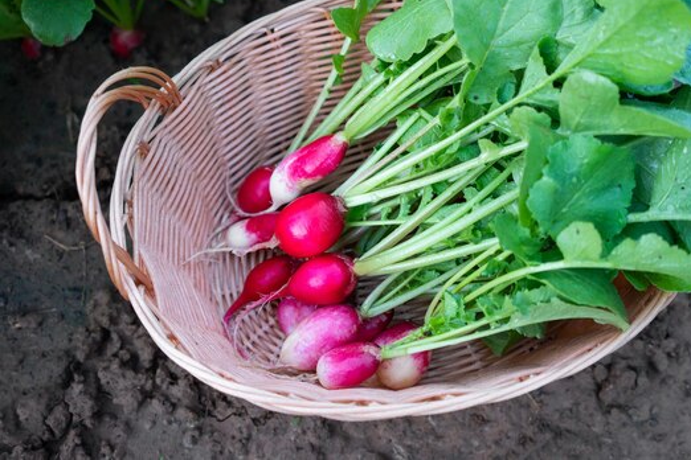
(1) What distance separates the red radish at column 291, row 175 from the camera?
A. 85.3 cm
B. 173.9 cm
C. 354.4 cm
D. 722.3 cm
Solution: A
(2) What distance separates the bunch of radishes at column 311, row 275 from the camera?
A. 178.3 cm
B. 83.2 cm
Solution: B
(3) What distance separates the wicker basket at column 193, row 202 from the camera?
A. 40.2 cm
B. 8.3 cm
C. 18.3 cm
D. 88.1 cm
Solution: D
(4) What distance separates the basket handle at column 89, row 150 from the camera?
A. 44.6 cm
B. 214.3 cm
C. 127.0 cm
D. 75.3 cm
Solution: D
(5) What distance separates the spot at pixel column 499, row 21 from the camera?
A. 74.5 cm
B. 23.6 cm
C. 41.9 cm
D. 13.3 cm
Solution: A
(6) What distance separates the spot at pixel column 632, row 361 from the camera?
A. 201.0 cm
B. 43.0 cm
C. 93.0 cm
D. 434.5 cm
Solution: C
